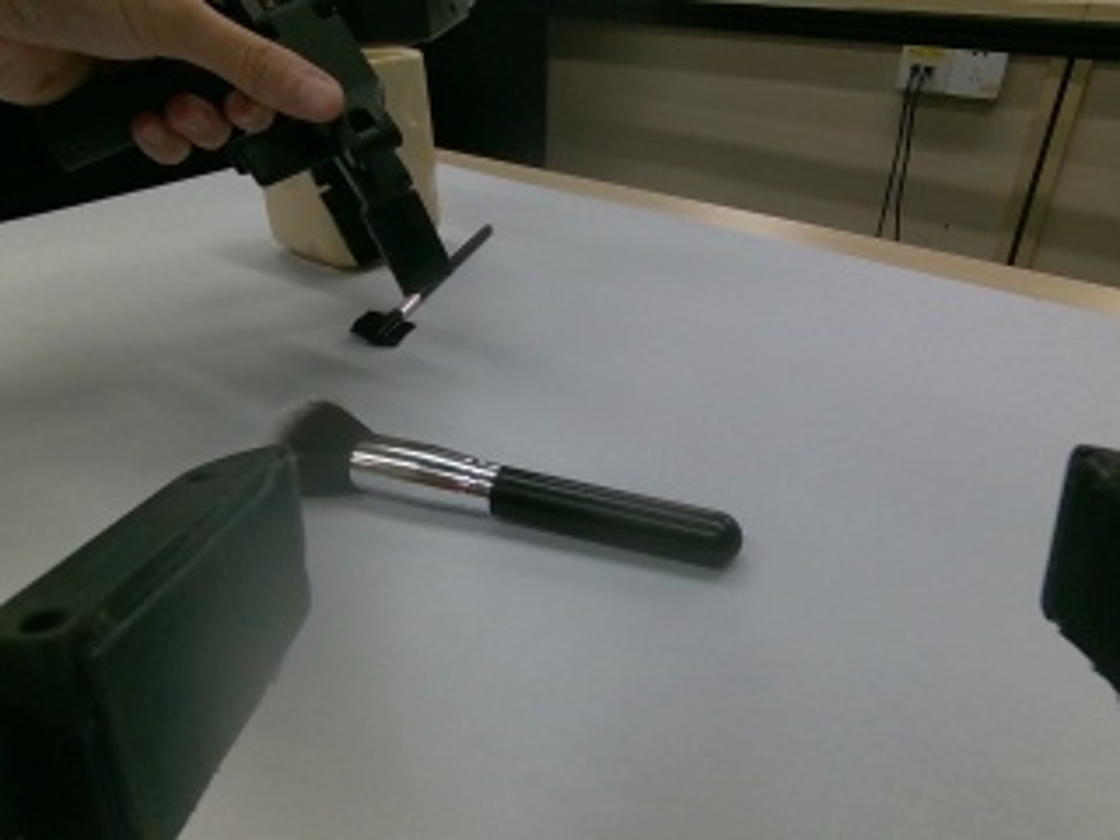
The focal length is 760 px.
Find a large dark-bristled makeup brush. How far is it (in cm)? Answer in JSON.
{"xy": [351, 460], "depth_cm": 25.5}
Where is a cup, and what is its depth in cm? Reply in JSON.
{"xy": [302, 229], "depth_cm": 43.0}
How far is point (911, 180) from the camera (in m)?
1.411
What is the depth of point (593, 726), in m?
0.188
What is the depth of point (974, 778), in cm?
17.6
